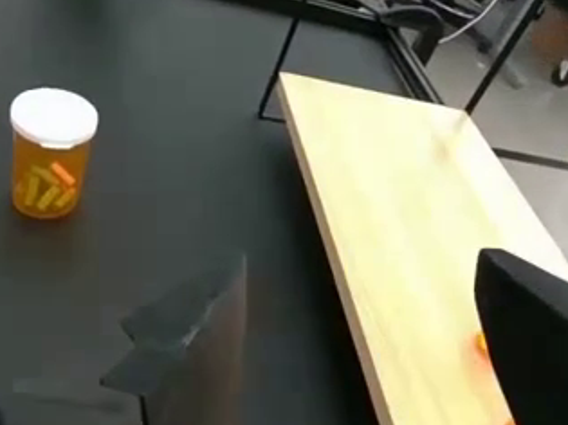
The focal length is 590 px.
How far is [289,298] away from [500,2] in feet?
11.624

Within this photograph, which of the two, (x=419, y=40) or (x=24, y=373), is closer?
(x=24, y=373)

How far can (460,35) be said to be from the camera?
324.8cm

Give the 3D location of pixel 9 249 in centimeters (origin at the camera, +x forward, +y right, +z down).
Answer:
(33.1, -15.2, 2.0)

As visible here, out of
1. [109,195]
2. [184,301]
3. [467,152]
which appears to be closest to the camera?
[184,301]

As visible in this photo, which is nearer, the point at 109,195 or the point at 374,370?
the point at 374,370

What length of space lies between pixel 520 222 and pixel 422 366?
184 millimetres

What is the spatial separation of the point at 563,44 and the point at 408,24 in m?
3.060

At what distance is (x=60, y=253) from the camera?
341 mm

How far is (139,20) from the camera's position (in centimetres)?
55.1

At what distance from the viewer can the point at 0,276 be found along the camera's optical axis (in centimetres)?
31.8

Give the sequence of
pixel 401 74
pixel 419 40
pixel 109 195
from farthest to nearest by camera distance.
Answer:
pixel 419 40
pixel 401 74
pixel 109 195

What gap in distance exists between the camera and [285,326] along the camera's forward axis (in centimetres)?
35.8

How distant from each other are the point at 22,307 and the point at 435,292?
0.759ft

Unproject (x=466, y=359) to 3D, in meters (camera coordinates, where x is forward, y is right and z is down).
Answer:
(0.325, 0.101, 0.081)

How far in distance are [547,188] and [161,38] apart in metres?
2.161

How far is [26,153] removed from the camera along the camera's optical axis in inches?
12.61

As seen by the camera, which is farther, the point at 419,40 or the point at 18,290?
the point at 419,40

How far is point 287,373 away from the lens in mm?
337

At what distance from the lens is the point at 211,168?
438mm

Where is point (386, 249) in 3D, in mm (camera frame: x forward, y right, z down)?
(368, 65, 23)

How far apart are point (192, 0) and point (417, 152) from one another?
1.029 ft

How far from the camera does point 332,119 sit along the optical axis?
17.88 inches
